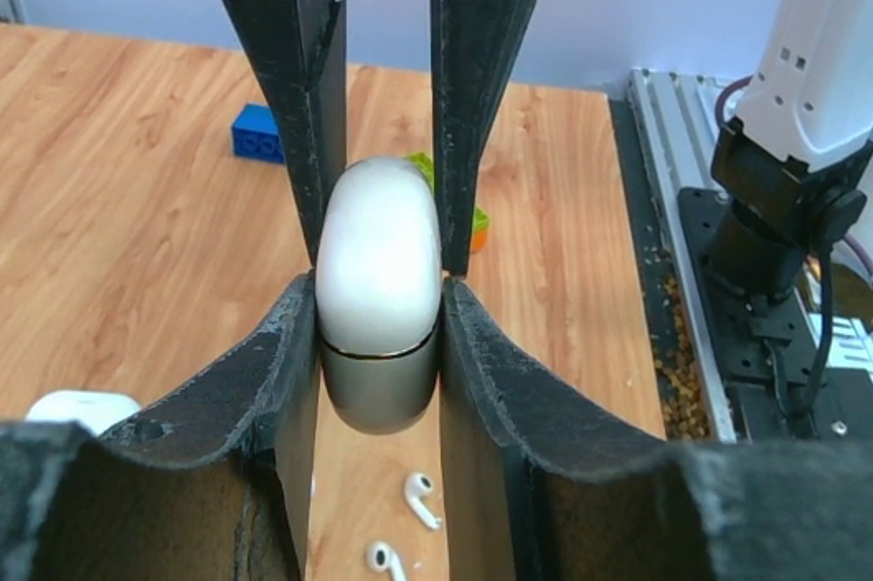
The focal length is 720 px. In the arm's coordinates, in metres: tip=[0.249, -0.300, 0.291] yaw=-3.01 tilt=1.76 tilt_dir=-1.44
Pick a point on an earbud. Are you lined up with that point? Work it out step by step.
Earbud: pixel (419, 486)
Spot straight below the gripper: (383, 291)
Offset right in the picture ≈ 0.025 m
Offset up in the picture ≈ 0.106 m (measured in the arm's xy plane; from this camera angle, the point appears below the landing spot)
Picture right, in the arm's axes = (cos(yaw), sin(yaw)) = (cos(-3.01), sin(-3.01)) = (-0.991, -0.131)
Picture up, in the arm's axes = (-sin(yaw), cos(yaw)) = (0.131, -0.991)
Move = offset right × picture right + offset up × picture up = 0.025 × (-0.991, -0.131) + 0.106 × (0.131, -0.991) = (-0.011, -0.108) m
Target = tip + move = (0.249, -0.300) + (-0.011, -0.108) = (0.238, -0.408) m
Length of the move = √((-0.011)² + (-0.108)²) = 0.109 m
Lined up (within 0.02 m)? 0.109 ≥ 0.02, so no
